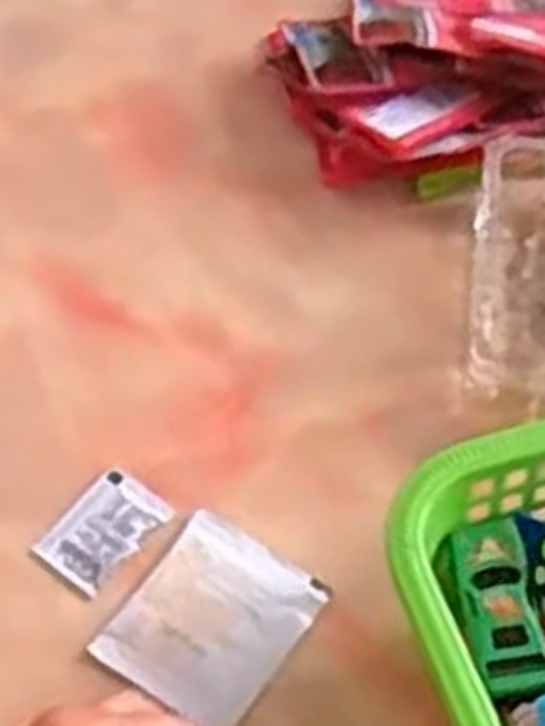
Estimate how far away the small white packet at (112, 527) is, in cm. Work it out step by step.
Edges: (56, 579), (148, 488)
Real size ≈ 5.3 cm
Apparent size = √((148 - 56)² + (579 - 488)²) = 129 px
Focal length ≈ 1430 px
Depth = focal length × real size / apparent size = 1430 × 5.3 / 129 = 58.8 cm
